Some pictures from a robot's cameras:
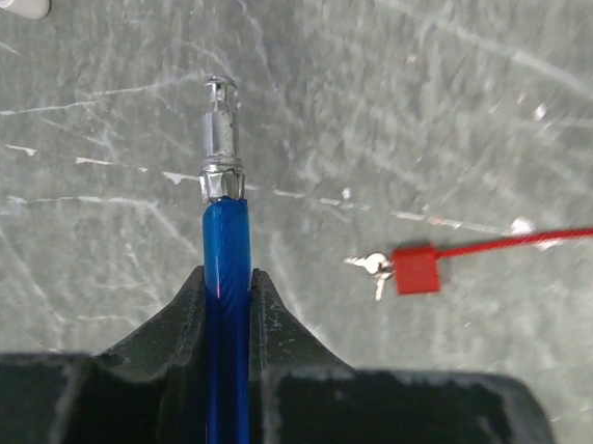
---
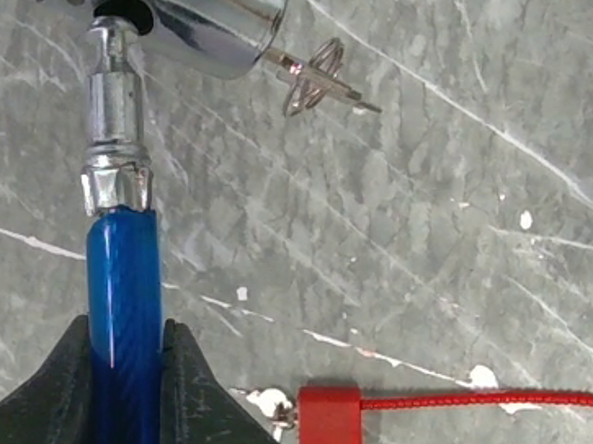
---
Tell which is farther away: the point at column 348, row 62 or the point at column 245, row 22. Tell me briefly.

Probably the point at column 348, row 62.

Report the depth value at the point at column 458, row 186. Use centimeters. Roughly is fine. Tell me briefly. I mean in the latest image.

Close to 36 cm.

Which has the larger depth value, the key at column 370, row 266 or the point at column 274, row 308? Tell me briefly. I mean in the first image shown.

The key at column 370, row 266, by depth.

